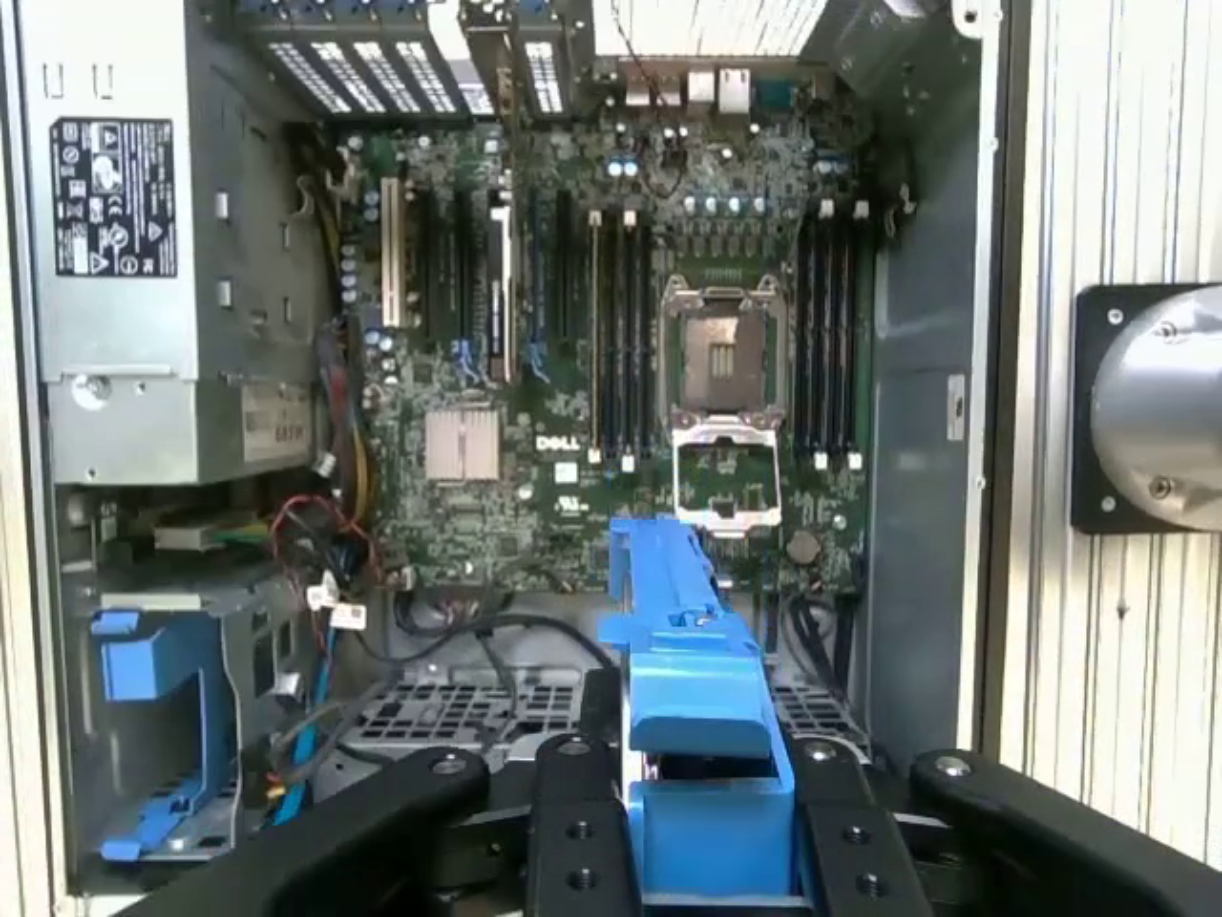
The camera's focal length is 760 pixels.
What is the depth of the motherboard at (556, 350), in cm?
46.4
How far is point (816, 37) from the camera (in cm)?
37.1
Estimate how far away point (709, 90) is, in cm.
42.6
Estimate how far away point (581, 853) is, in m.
0.09
